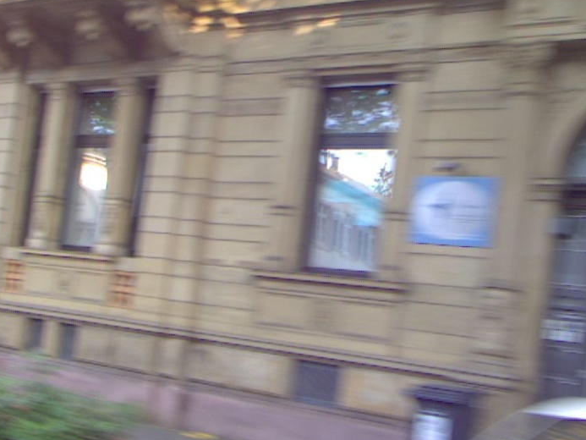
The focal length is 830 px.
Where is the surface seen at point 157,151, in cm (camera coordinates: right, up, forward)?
(-170, 82, 1095)

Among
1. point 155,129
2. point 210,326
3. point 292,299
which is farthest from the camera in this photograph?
point 155,129

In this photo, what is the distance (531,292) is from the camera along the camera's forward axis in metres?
8.00

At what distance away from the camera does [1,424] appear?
615 cm

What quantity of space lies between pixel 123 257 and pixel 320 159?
122 inches

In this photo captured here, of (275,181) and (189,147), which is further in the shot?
(189,147)

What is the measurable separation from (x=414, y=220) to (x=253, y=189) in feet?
7.45

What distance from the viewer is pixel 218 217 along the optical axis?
34.6 feet

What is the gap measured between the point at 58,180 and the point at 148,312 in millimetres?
2789

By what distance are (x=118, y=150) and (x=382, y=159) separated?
371cm

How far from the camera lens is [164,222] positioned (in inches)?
422

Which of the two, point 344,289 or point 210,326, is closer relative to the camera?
point 344,289

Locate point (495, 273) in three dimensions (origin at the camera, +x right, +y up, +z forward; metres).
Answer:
(1.97, -0.50, 7.97)

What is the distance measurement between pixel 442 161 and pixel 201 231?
3.23 meters

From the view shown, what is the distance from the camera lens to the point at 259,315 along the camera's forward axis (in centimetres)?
985

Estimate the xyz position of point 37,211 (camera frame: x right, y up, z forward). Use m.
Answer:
(-3.61, 0.08, 12.26)

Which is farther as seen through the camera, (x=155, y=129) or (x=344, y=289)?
(x=155, y=129)

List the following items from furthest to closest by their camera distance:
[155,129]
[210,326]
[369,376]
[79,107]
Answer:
[79,107] → [155,129] → [210,326] → [369,376]

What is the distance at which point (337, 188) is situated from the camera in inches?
391

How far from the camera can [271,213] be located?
10064mm

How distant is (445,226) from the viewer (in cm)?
874

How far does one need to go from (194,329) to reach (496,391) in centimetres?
415

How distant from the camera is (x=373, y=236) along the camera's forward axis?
9961mm
